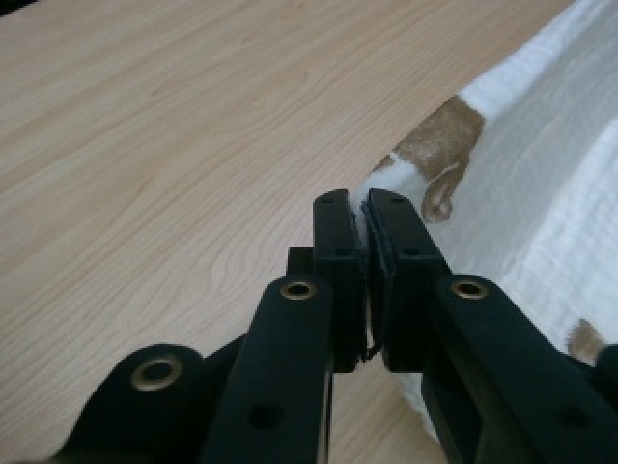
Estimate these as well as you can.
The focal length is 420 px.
Is the point at (109, 39) more in the foreground than the point at (255, 203)? Format: JSON
=> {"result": false}
At what distance from the camera does the point at (112, 385) appear? In m, please. Roughly is fine. Format: JSON
=> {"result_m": 0.06}
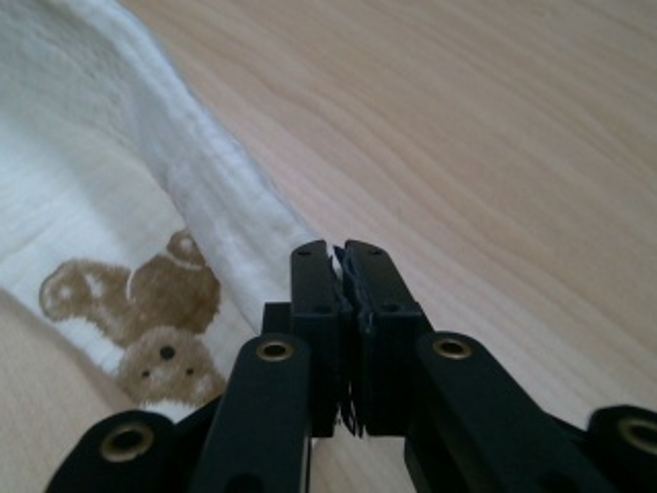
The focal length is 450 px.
Is the point at (130, 266) more in the foreground than the point at (397, 68)? Format: JSON
=> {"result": true}
At what distance from the camera does the point at (107, 272) appear? In m, please. Roughly is fine. Format: JSON
=> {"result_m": 0.16}
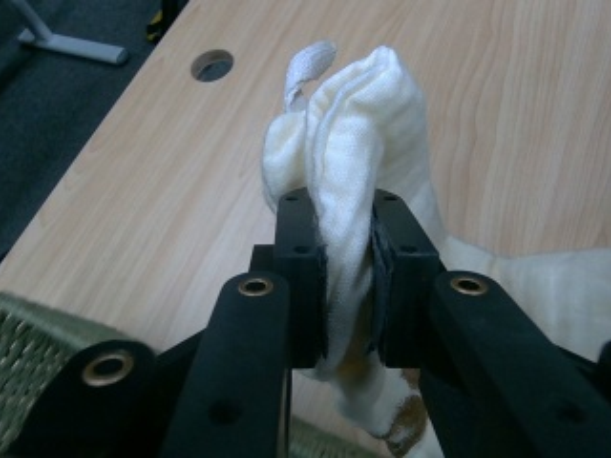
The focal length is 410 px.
Is the point at (94, 254) more in the foreground than the point at (296, 394)? Format: JSON
=> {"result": false}
At what distance from the camera does the point at (590, 88) appear? In m, please. Roughly is fine. Format: JSON
=> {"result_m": 0.36}
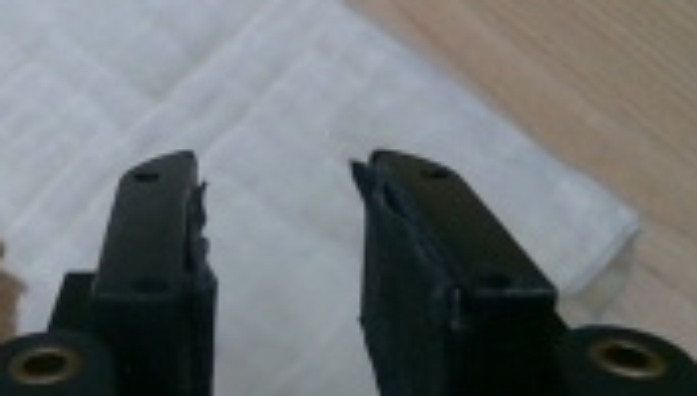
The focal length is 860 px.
Is the point at (528, 366) more in the foreground than the point at (445, 148)? Format: JSON
=> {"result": true}
At what distance from the camera does the point at (85, 97) appear? In m, please. Roughly is fine. Format: JSON
=> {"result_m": 0.16}
